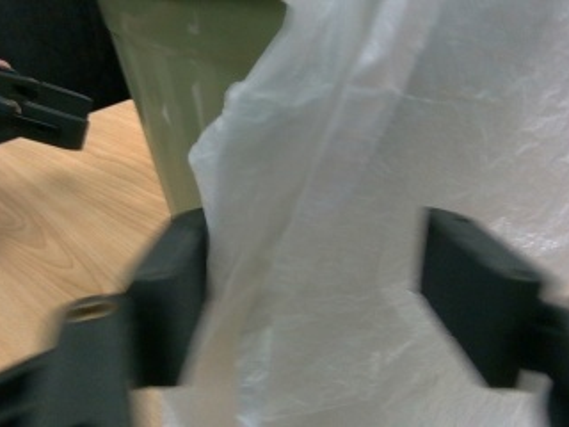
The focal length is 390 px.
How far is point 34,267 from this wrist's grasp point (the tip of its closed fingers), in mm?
259

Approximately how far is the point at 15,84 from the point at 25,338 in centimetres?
20.4

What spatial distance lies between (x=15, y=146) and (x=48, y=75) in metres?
0.785

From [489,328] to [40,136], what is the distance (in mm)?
298

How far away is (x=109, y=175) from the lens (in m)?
0.387

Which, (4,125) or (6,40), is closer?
(4,125)

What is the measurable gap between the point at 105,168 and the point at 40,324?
0.200m

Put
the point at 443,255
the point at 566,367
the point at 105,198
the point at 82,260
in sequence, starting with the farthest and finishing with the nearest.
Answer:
the point at 105,198
the point at 82,260
the point at 443,255
the point at 566,367

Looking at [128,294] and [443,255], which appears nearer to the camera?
[128,294]

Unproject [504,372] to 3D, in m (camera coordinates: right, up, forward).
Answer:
(0.041, -0.030, 0.073)

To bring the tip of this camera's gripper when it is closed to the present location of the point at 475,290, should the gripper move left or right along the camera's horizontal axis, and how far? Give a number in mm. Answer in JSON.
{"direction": "right", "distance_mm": 30}

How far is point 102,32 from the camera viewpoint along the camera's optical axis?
1.132 metres

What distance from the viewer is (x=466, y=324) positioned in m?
0.080

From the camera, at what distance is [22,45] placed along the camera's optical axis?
99.8 cm

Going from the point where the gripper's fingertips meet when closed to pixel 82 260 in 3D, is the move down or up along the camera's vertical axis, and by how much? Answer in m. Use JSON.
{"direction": "down", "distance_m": 0.029}

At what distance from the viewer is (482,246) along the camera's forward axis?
0.265 feet

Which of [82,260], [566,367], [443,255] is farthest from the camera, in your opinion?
[82,260]

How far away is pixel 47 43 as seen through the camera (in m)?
1.038

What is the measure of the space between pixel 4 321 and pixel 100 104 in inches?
44.67

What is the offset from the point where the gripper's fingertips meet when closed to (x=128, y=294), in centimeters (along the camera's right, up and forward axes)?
(-3.5, -0.8, -4.5)

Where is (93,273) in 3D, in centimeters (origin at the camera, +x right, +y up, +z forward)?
(-13.8, -4.3, 27.8)

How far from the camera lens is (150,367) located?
7.1 cm

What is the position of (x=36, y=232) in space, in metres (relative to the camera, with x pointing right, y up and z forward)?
(-0.204, -0.015, 0.315)

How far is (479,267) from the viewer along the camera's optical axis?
0.248 ft

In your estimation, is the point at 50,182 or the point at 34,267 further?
the point at 50,182

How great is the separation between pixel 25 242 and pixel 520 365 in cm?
34.1

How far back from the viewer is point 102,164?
405 mm
